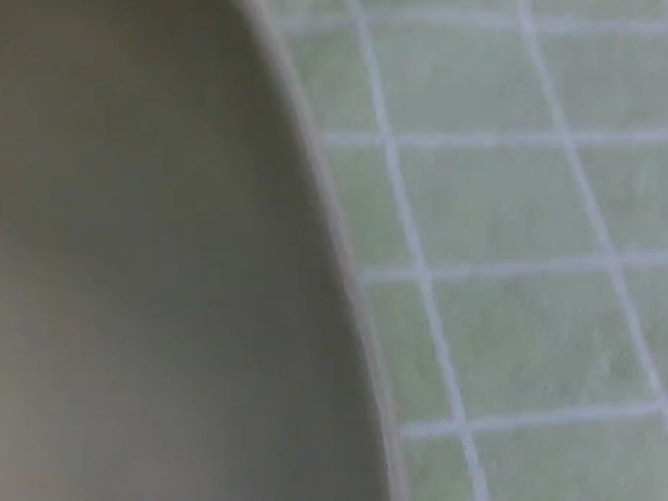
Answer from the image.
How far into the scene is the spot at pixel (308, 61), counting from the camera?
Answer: 0.325 meters.
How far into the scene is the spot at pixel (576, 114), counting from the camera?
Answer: 0.334 meters.
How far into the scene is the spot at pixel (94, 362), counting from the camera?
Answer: 0.237 meters.
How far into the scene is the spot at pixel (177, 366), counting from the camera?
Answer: 0.239 meters.
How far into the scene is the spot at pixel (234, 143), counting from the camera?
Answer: 0.258 meters.
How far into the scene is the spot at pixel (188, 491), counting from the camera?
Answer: 0.224 meters.
